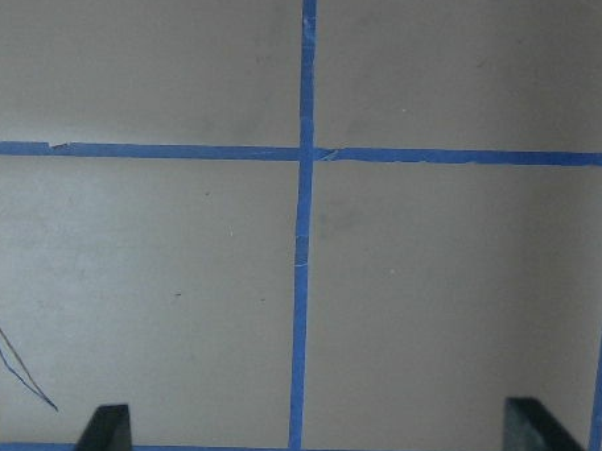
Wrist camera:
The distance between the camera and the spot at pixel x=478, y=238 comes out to 47 centimetres.
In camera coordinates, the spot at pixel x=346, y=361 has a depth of 49 centimetres.
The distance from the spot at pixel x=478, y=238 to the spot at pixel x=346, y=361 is 14 centimetres.
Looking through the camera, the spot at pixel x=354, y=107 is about 45 centimetres away.
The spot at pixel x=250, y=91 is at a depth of 44 centimetres.
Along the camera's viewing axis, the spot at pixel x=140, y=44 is 43 centimetres out.
